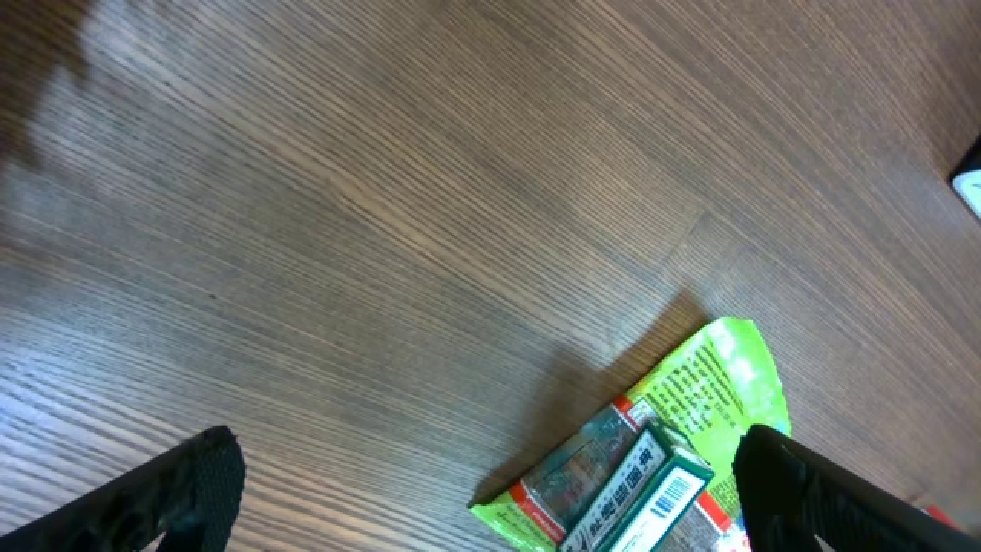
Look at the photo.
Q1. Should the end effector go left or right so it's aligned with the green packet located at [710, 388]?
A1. right

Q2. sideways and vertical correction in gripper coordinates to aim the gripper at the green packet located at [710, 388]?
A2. Right by 11.9 centimeters; down by 10.1 centimeters.

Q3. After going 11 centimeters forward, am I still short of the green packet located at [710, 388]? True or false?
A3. True.

